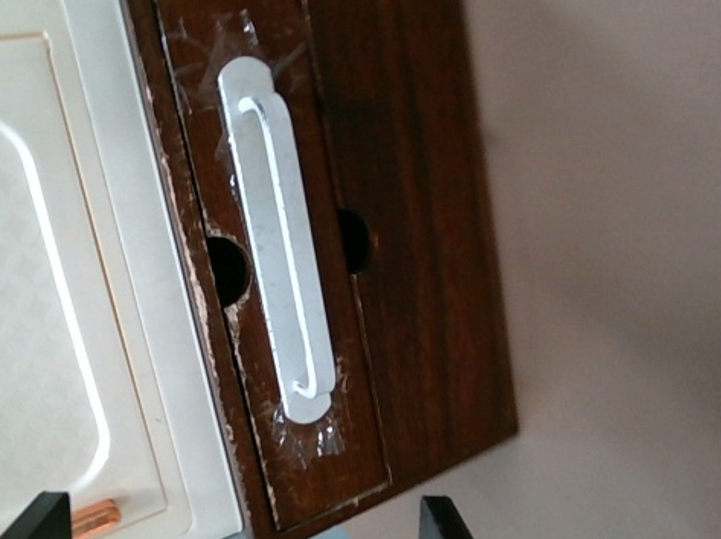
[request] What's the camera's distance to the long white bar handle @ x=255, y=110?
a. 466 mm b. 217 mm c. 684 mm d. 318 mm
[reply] d.
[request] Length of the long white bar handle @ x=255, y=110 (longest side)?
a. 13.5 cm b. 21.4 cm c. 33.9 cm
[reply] b.
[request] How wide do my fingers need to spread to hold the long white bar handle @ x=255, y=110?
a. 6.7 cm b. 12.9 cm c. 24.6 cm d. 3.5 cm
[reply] d.
